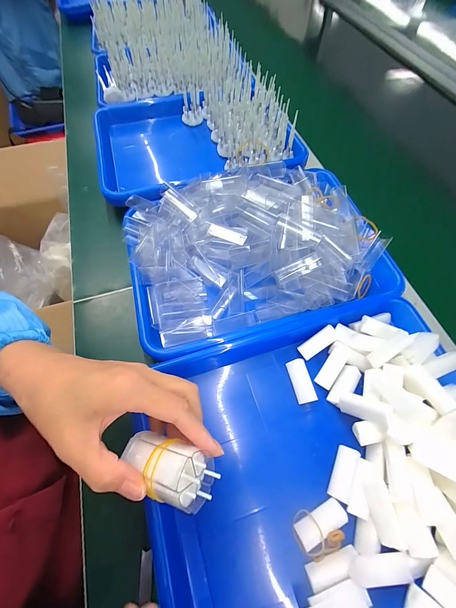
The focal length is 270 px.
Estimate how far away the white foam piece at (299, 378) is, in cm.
29.8
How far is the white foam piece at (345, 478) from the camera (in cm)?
25.5
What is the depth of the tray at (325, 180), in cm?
34.3
